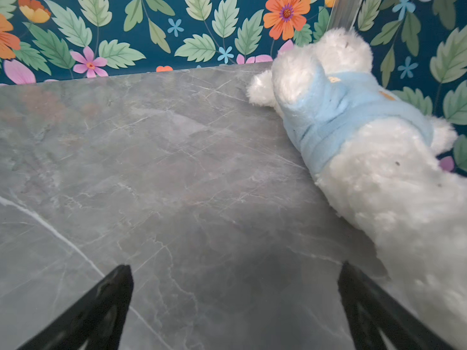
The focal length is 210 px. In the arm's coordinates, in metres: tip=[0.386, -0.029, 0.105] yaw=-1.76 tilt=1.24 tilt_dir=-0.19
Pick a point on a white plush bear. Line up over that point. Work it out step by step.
White plush bear: at (360, 154)
Where the gripper would land: (229, 320)
Offset right in the picture ≈ 0.093 m
Offset up in the picture ≈ 0.077 m
Picture right, in the arm's axes = (cos(yaw), sin(yaw)) = (cos(-1.76), sin(-1.76)) = (-0.188, -0.982)
Picture up, in the arm's axes = (-sin(yaw), cos(yaw)) = (0.982, -0.188)
Move = offset right × picture right + offset up × picture up = 0.093 × (-0.188, -0.982) + 0.077 × (0.982, -0.188) = (0.058, -0.106) m
New position = tip + move = (0.386, -0.029) + (0.058, -0.106) = (0.444, -0.135) m
Distance to move = √(0.058² + (-0.106)²) = 0.121 m
Lined up before moving (within 0.02 m)? 0.121 ≥ 0.02, so no
